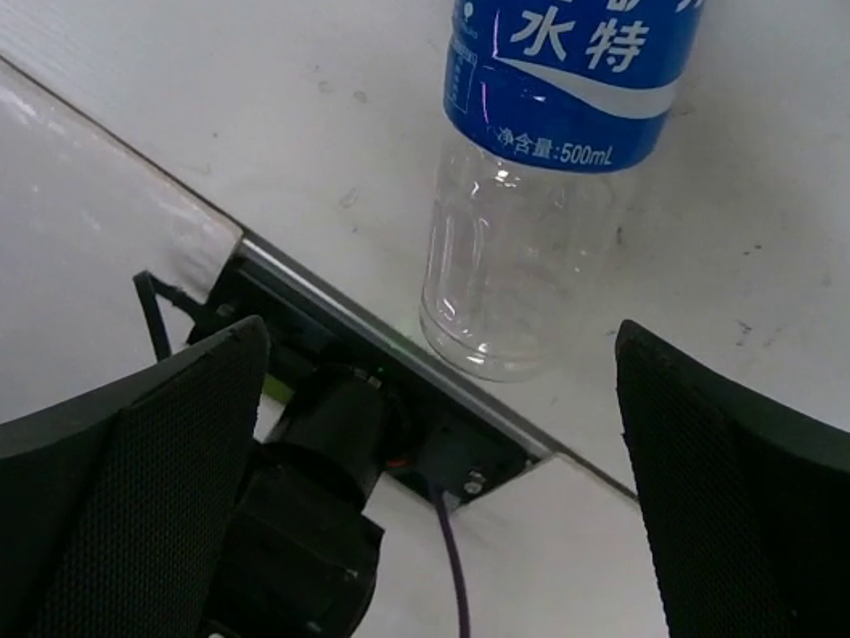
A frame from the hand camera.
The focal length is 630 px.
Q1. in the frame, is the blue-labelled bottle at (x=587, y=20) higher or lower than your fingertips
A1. higher

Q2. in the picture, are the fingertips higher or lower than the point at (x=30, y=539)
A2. higher

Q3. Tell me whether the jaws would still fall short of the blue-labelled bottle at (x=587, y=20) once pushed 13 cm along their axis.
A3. nope

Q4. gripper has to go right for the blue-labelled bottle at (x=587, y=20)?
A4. yep

